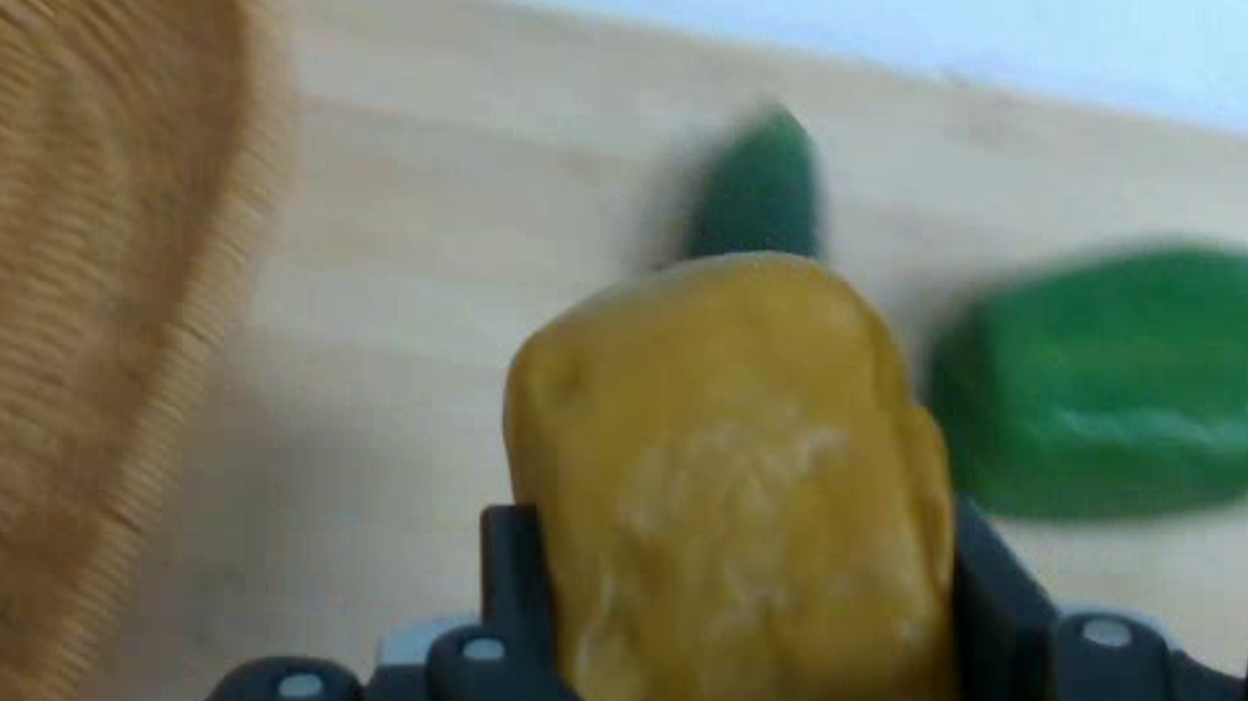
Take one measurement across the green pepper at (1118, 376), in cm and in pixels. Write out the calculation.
Physical size ~ 6.9 cm
Endpoints: (1110, 256), (1129, 519)
Apparent size = sqrt((1129 - 1110)**2 + (519 - 256)**2) = 264 px
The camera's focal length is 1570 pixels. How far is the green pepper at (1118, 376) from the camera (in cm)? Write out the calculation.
Distance from the camera = focal length * physical size / apparent size = 1570 * 6.9 / 264 = 41.0 cm
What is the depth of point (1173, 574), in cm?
42.6
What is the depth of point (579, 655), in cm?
16.7
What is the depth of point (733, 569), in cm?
16.8
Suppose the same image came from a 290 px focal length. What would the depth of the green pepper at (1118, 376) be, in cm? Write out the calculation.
Distance from the camera = focal length * physical size / apparent size = 290 * 6.9 / 264 = 7.6 cm
